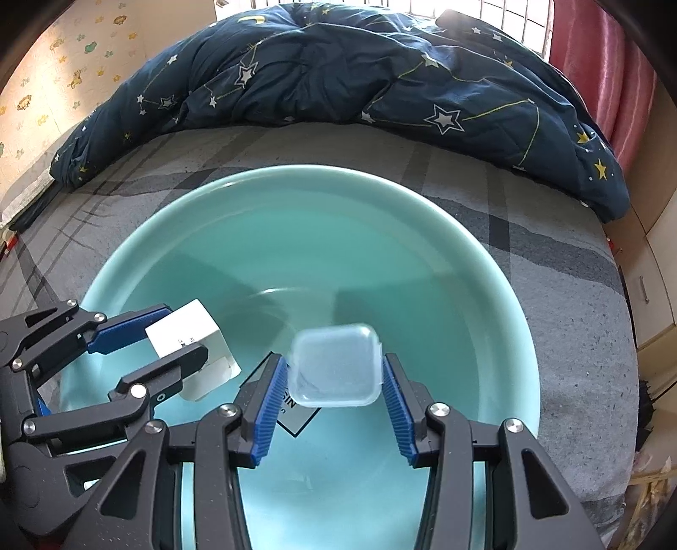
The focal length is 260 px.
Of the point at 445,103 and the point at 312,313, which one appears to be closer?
the point at 312,313

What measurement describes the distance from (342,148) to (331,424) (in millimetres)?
346

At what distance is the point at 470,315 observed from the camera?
11.8cm

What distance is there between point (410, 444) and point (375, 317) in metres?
0.117

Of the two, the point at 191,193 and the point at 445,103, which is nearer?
the point at 191,193

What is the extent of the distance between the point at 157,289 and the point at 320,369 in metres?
0.143

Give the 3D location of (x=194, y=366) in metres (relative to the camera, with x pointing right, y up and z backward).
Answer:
(-0.073, -0.038, -0.117)

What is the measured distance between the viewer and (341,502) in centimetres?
12.8

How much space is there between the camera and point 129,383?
82 millimetres

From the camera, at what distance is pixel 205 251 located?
0.182 m

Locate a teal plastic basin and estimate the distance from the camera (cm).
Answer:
(496, 273), 10.9 cm

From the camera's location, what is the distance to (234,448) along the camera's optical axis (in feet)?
0.217

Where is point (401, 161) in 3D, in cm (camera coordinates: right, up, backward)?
(9.1, 17.9, -31.5)

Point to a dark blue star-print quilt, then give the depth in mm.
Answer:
(360, 71), 282 mm

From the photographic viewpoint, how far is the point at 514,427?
6.4 centimetres

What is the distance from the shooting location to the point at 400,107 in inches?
11.57

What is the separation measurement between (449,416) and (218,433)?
0.076 meters

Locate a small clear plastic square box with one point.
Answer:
[336, 366]

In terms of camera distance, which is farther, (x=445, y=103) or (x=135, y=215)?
(x=135, y=215)

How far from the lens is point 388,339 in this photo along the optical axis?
17.6 cm
